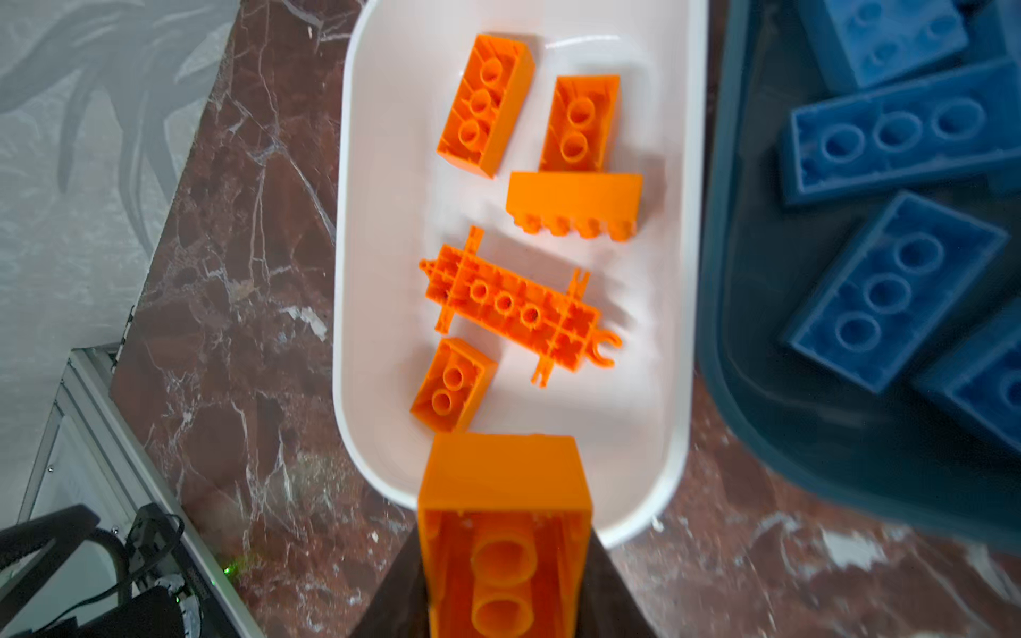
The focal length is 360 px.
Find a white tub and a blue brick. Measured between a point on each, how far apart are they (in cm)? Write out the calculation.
White tub: pixel (409, 202), depth ≈ 22.1 cm
Blue brick: pixel (838, 153), depth ≈ 14.5 cm
Difference across the image ≈ 19.1 cm
Depth difference = 22.1 - 14.5 = 7.6 cm
Distance = √(difference across the image² + depth difference²) = √(19.1² + 7.6²) = 20.6 cm
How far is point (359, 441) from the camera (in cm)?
18.4
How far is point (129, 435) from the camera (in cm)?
38.8
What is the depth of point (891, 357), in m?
0.134
